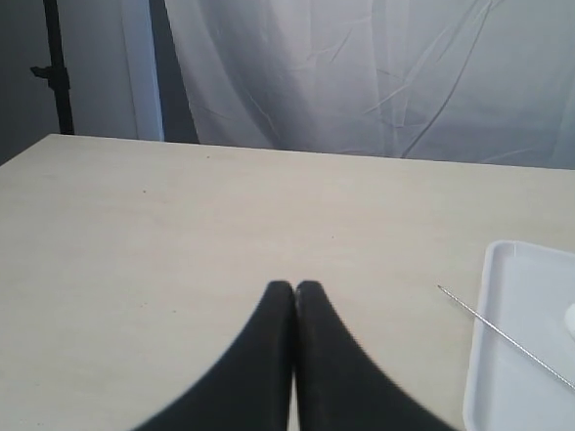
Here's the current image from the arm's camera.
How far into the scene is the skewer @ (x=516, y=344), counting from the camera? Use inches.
15.1 inches
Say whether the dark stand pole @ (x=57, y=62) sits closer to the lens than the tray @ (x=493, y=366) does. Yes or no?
no
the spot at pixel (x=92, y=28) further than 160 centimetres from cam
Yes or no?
no
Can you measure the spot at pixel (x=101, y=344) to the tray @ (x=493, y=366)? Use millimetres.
294 millimetres
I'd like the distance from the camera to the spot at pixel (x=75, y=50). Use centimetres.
90.1 centimetres
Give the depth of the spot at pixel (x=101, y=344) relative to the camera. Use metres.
0.374 metres
